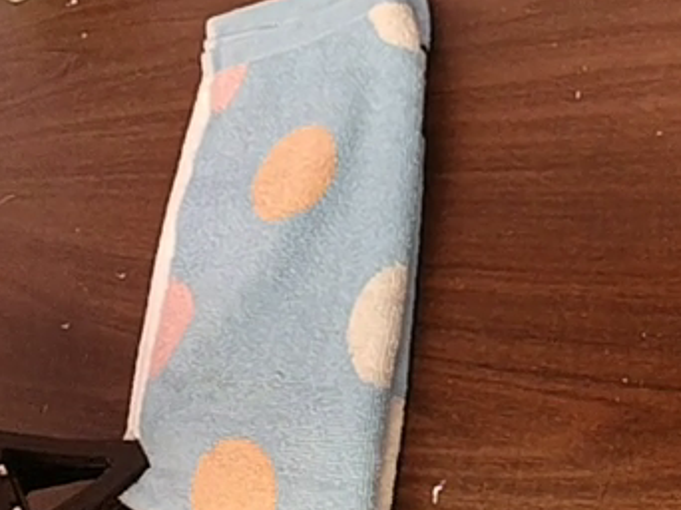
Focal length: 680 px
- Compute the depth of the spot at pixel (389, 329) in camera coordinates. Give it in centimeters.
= 23.9
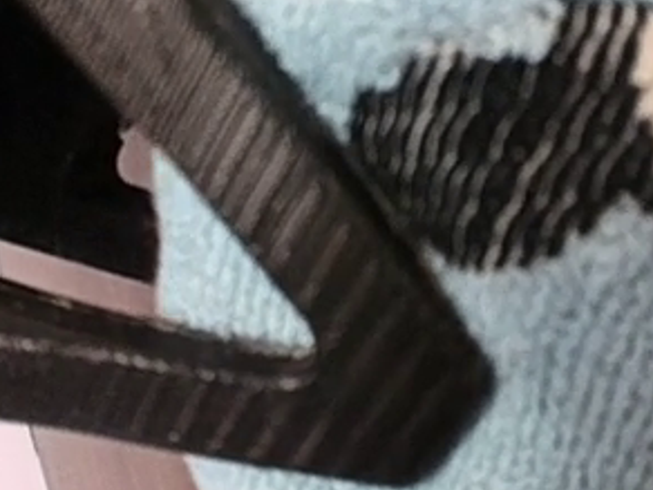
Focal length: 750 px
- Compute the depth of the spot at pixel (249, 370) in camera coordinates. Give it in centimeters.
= 6.2
